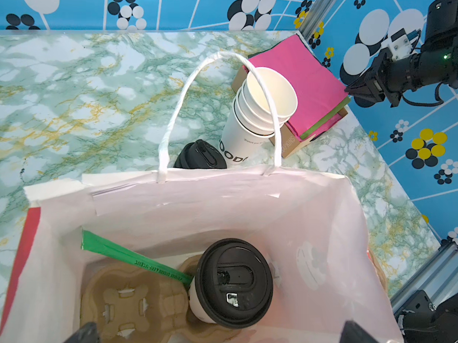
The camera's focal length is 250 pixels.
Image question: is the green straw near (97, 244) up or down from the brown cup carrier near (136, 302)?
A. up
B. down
A.

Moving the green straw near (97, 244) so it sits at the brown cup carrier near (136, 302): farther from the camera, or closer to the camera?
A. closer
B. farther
B.

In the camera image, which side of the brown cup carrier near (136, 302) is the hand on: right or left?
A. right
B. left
A.

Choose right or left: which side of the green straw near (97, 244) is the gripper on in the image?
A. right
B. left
A.

